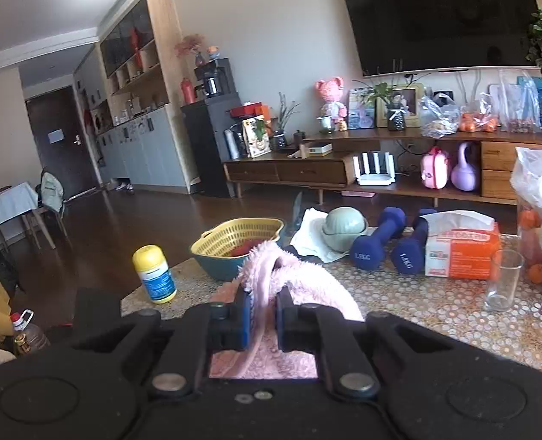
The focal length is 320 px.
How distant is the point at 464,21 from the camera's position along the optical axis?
4.059ft

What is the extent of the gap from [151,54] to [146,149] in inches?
45.57

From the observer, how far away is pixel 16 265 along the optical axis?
8.360 ft

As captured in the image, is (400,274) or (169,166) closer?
(400,274)

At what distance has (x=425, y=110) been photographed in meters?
1.381

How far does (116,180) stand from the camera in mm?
4733

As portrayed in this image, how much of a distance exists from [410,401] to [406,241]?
499 mm

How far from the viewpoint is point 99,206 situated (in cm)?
392.0

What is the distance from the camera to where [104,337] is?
7.2 cm

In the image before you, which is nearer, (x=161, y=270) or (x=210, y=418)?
(x=210, y=418)

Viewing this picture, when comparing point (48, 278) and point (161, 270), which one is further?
point (48, 278)

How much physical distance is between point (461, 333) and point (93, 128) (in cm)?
572.8

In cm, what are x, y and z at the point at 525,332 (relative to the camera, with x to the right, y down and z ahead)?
(34.6, 15.4, 30.9)

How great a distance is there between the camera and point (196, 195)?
3212mm

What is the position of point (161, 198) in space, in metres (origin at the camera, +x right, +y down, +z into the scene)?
(-1.244, -0.247, 3.478)

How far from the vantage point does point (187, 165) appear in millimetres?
3238

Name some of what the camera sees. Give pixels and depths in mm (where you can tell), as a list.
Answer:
- orange tissue box (463, 249): 434 mm
- yellow strainer (235, 241): 716 mm
- yellow-lidded bottle (153, 274): 568 mm
- glass (503, 279)
- lace-covered table (528, 335)

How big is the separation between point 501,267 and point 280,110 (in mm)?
2361
